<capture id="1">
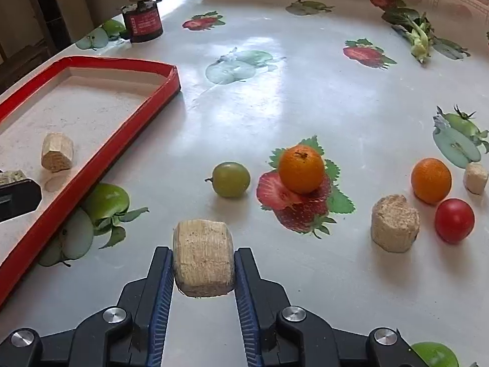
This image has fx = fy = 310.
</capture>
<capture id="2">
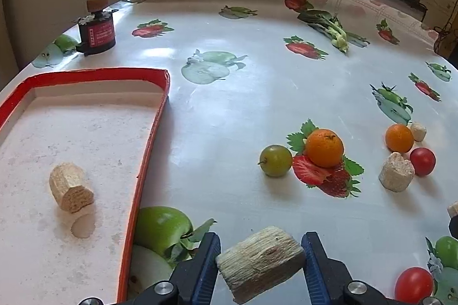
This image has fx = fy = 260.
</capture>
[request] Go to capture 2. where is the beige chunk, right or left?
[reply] Left.
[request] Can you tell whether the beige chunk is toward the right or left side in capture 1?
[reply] Right.
